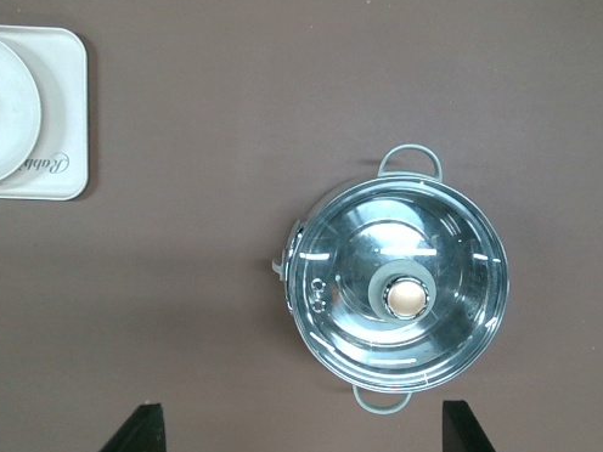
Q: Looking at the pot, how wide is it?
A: 0.242 m
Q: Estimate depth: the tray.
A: 0.612 m
